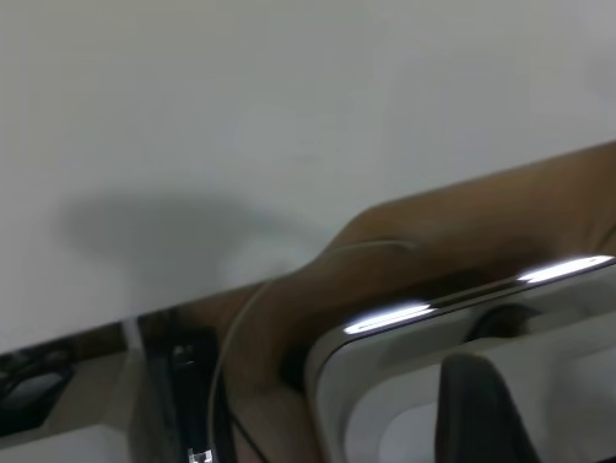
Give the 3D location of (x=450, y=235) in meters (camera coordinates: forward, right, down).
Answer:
(1.351, 0.257, 0.007)

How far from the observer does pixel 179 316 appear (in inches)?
49.48

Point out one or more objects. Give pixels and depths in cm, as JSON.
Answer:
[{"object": "white bin", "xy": [589, 337], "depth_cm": 80.2}]

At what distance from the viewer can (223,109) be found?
0.420 m

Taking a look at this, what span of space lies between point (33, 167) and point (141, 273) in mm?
80

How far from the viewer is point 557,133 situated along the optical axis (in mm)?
454

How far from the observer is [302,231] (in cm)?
43.3

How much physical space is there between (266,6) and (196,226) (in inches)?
5.06

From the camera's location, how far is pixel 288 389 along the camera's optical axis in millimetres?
1307

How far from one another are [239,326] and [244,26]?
0.918m

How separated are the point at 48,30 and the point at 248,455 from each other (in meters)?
1.027

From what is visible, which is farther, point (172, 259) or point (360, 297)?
point (360, 297)

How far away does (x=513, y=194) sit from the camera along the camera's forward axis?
136.4 cm

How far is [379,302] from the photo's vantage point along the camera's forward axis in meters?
1.333

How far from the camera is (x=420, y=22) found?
17.15 inches

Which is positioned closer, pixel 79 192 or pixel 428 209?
pixel 79 192

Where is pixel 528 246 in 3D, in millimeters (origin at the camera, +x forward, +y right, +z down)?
(1378, 401, 27)
